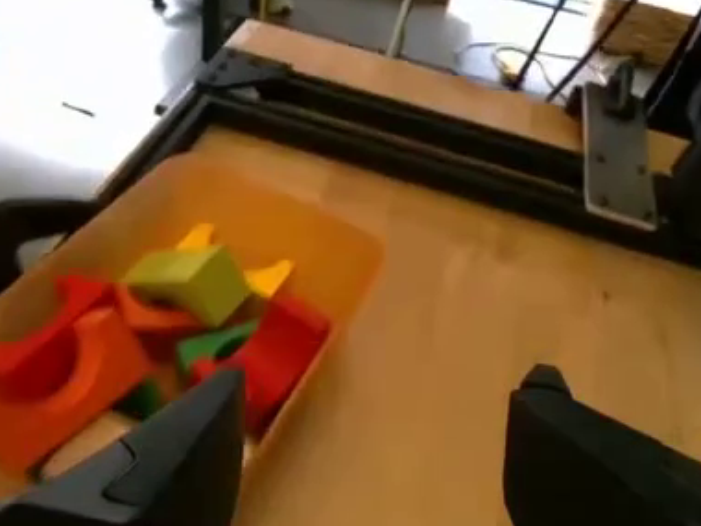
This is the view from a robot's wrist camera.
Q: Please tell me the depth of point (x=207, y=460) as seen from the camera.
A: approx. 78 mm
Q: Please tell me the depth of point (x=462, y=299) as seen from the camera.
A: approx. 374 mm
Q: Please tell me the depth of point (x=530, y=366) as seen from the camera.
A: approx. 349 mm
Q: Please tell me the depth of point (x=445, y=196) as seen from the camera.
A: approx. 442 mm
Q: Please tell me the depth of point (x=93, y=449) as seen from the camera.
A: approx. 200 mm
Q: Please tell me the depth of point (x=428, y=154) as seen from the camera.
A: approx. 452 mm
